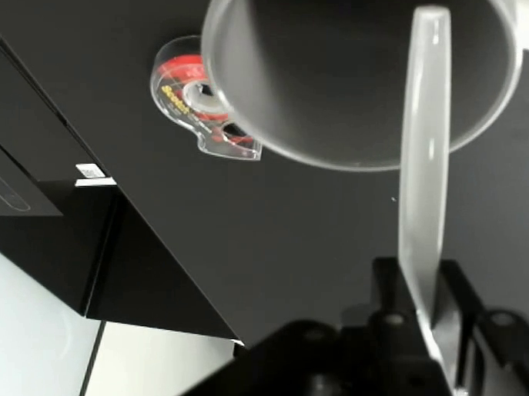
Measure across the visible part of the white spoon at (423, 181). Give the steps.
True size ≈ 1.3 cm
Opposite edges: (400, 181), (448, 183)
Size in the image = √((448 − 400)² + (183 − 181)²) = 48 px
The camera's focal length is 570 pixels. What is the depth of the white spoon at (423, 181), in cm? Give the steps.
Depth = focal length × true size / size in the image = 570 × 1.3 / 48 = 15.4 cm
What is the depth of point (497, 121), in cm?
34.7
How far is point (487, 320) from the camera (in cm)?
12.9
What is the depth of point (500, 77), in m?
0.154
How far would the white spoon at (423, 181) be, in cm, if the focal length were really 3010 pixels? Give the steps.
Depth = focal length × true size / size in the image = 3010 × 1.3 / 48 = 81.5 cm
